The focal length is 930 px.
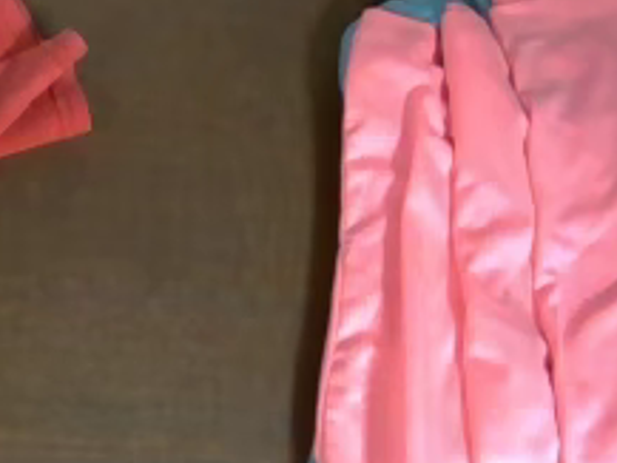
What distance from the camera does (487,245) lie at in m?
0.463

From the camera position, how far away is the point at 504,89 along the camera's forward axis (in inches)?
19.29

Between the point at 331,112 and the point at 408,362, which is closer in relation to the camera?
the point at 408,362

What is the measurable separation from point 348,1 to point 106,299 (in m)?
0.216

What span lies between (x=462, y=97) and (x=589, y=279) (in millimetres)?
106

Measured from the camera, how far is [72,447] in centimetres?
39.8

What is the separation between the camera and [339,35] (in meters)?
0.508

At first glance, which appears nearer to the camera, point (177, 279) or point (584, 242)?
point (177, 279)

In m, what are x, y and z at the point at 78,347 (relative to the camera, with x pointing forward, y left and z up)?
(0.410, 0.105, -0.053)

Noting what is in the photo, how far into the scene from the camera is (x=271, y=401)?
441mm

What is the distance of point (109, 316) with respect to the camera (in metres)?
0.419

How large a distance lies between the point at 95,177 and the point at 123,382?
0.322 feet

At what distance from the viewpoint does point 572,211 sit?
47.9 centimetres

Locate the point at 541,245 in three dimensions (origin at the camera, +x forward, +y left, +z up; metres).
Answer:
(0.472, -0.108, -0.007)

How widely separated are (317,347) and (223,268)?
6.0 centimetres

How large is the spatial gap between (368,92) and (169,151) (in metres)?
0.102

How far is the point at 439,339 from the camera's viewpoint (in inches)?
17.50

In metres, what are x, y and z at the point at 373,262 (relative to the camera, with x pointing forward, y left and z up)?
(0.453, -0.029, -0.015)

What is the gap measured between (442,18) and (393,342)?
0.175 m

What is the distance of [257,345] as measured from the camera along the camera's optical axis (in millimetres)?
445

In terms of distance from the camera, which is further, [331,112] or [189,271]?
[331,112]
